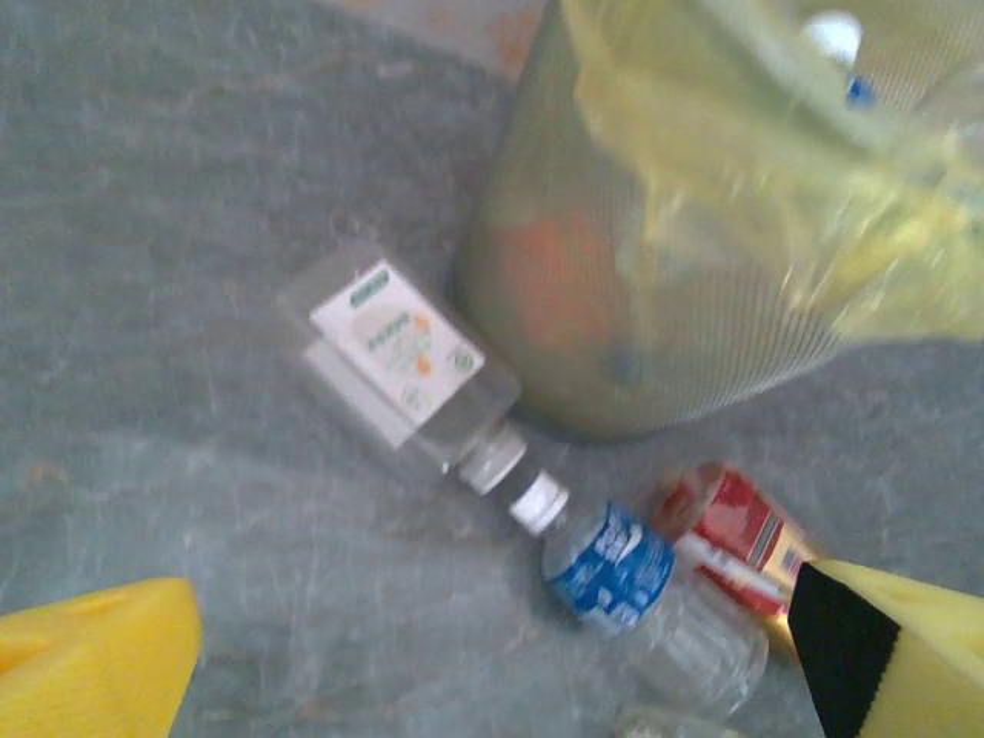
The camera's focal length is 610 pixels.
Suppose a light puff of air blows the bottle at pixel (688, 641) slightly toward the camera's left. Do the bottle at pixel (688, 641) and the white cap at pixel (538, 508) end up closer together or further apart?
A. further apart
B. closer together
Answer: B.
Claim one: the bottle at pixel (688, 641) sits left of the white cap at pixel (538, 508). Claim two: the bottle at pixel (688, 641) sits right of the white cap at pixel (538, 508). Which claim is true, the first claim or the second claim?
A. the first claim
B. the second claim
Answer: B.
